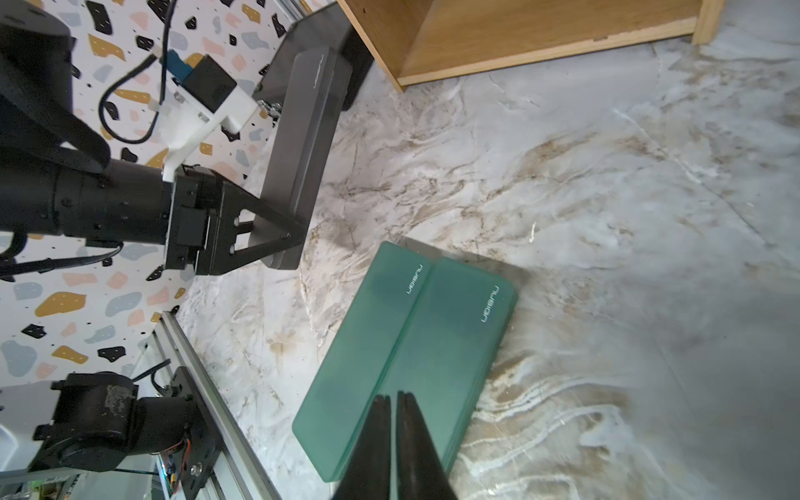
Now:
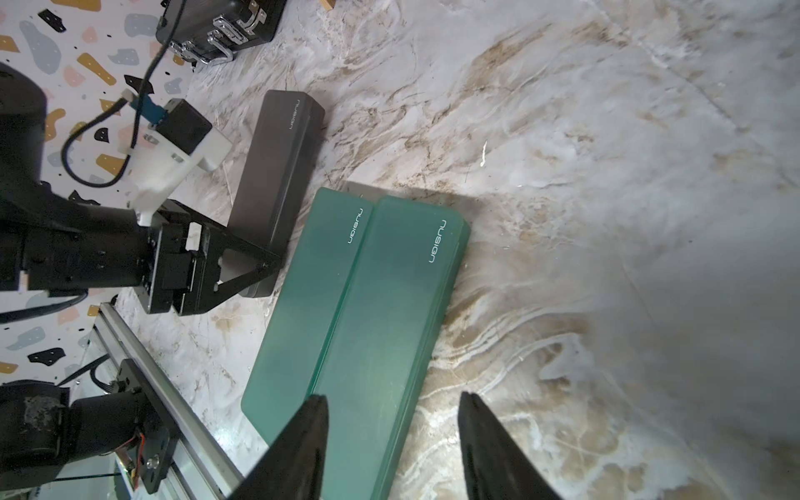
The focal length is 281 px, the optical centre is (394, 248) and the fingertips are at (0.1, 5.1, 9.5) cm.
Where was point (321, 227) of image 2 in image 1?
[381, 275]
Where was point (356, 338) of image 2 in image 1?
[408, 379]
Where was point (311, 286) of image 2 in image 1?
[369, 326]
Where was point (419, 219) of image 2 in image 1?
[473, 281]
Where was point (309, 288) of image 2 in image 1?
[367, 328]
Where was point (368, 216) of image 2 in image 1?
[427, 272]
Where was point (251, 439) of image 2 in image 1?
[292, 462]
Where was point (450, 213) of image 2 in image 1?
[501, 280]
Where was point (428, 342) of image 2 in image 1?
[475, 393]
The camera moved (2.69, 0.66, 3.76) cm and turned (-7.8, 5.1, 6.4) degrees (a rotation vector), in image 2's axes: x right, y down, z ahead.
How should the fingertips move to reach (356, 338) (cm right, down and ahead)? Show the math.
In image 1: (408, 379)
Lens distortion: small
With the camera's turn undone = (408, 379) rotated by (7.8, -5.1, -6.4) degrees = (395, 334)
Parallax in x = 395 - 356 = 39 px
Pixels from centre = 395 - 394 = 1 px
Depth = (focal length * move right - pixels from centre * move ahead) / parallax = (281 * 2.69 - 1 * 3.76) / 39 = (755.89 - 3.76) / 39 = 752.13 / 39 = 19.3 cm
Right of the camera: about -2.6 cm
Down from the camera: about 5.8 cm
From the fingertips = (right, down, depth) - fingertips = (-2.6, 5.8, 19.3) - (0.1, 5.1, 9.5) = (-2.7, 0.7, 9.8) cm
Between the fingers? no
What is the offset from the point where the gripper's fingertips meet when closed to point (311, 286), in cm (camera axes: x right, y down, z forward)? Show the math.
In image 1: (369, 326)
Lens distortion: small
With the camera's turn undone = (369, 326) rotated by (7.8, -5.1, -6.4) degrees = (351, 290)
Parallax in x = 351 - 311 = 40 px
Pixels from centre = 351 - 394 = -43 px
Depth = (focal length * move right - pixels from centre * move ahead) / parallax = (281 * 2.69 - (-43) * 3.76) / 40 = (755.89 - (-161.68)) / 40 = 917.57 / 40 = 22.9 cm
Right of the camera: about -6.7 cm
Down from the camera: about 2.9 cm
From the fingertips = (right, down, depth) - fingertips = (-6.7, 2.9, 22.9) - (0.1, 5.1, 9.5) = (-6.8, -2.2, 13.4) cm
Between the fingers? no
